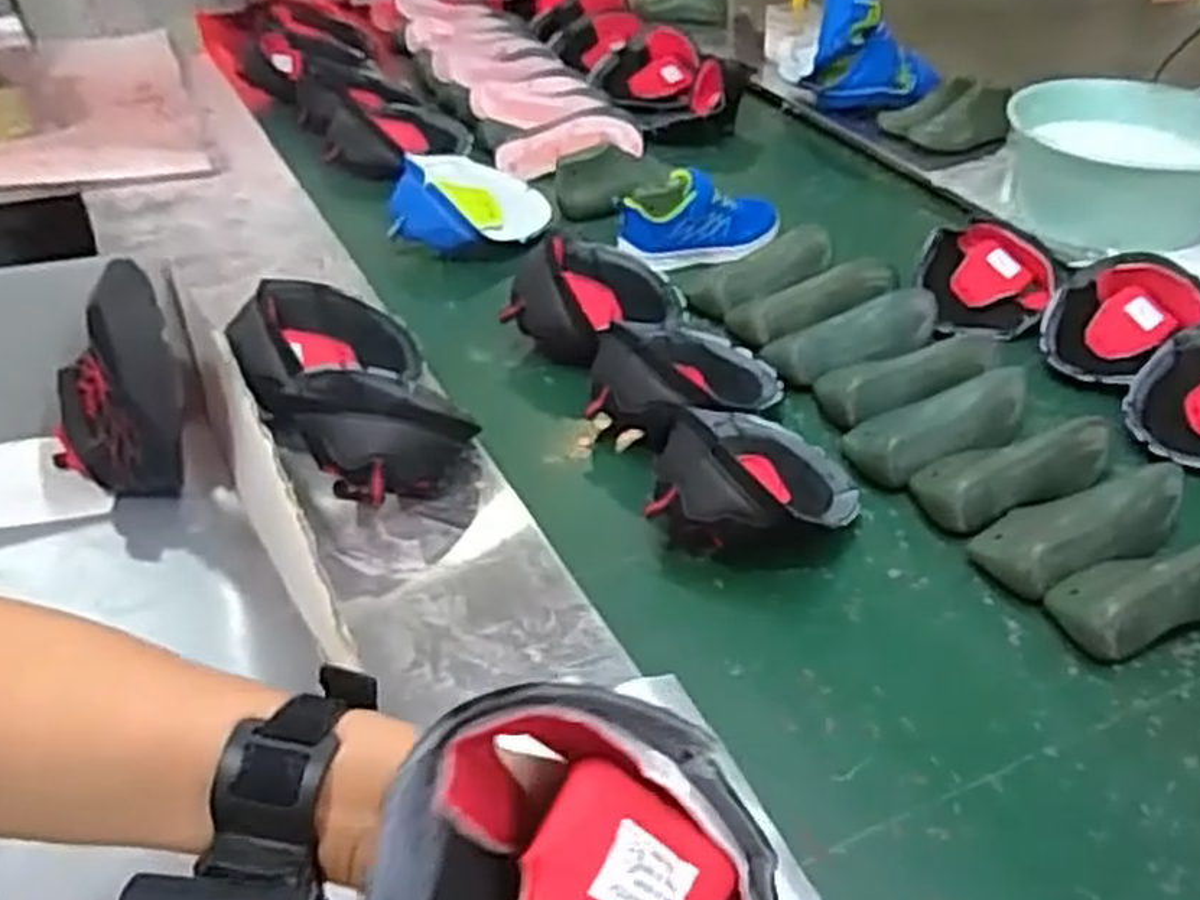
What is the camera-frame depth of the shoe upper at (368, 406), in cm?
88.8
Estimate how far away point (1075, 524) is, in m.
0.817
